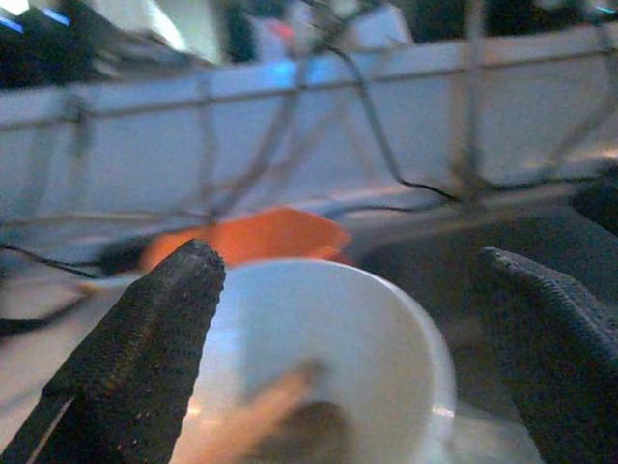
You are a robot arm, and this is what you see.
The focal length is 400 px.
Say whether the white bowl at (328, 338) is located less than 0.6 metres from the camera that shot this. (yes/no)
yes
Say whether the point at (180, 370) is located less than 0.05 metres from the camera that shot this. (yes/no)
no
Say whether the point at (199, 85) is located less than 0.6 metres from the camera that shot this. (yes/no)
yes
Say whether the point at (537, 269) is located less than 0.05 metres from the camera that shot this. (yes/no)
no
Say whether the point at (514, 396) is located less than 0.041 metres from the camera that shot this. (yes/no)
no
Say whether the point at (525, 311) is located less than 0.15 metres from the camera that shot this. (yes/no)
yes
